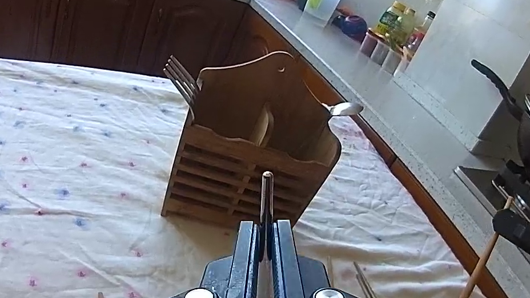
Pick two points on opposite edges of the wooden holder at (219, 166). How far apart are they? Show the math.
Real span ≈ 14.4 cm
Edge pixels: (185, 124), (336, 162)
Span in the image = √((336 - 185)² + (162 - 124)²) = 156 px
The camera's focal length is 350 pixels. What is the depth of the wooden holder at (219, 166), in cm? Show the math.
Depth = focal length × real span / span in the image = 350 × 14.4 / 156 = 32.3 cm
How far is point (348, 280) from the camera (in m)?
0.377
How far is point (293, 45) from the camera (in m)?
1.016
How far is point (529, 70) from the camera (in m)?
0.689
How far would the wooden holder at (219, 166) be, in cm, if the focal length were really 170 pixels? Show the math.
Depth = focal length × real span / span in the image = 170 × 14.4 / 156 = 15.7 cm
